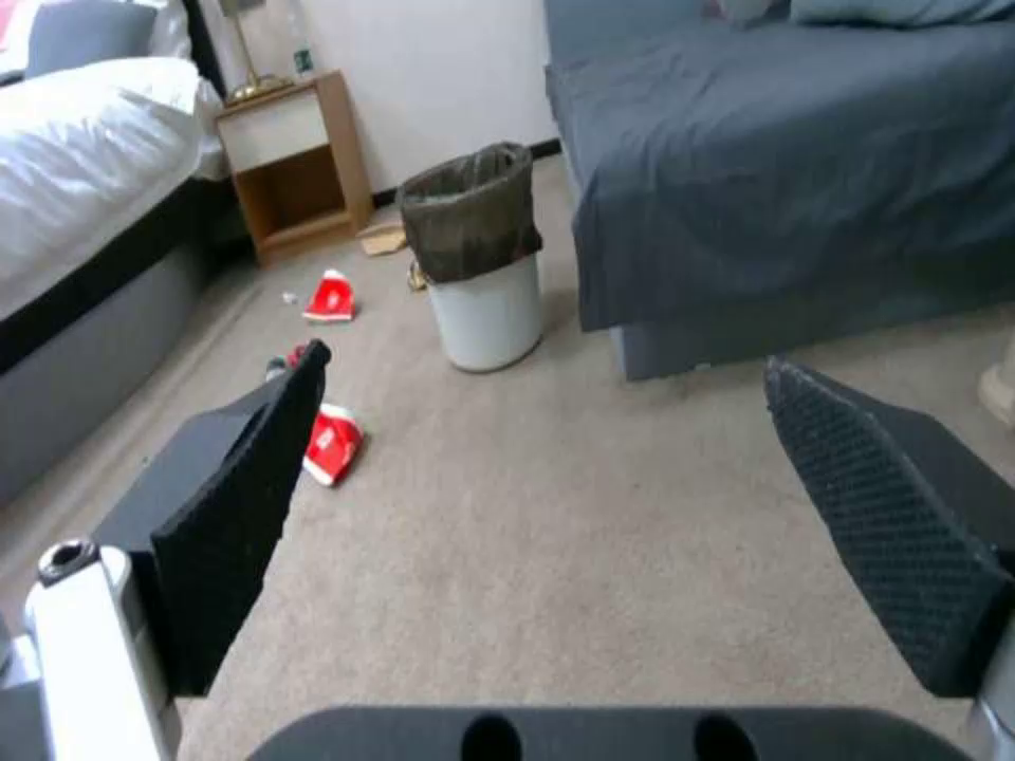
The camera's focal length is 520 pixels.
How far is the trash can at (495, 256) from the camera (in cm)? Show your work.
True size ≈ 21.1 cm
Opposite edges: (424, 275), (542, 245)
Apparent size = √((542 - 424)² + (275 - 245)²) = 122 px
Depth = focal length · true size / apparent size = 520 · 21.1 / 122 = 89.9 cm
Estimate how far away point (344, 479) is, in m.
0.833
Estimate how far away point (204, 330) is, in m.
1.540
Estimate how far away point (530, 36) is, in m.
1.936
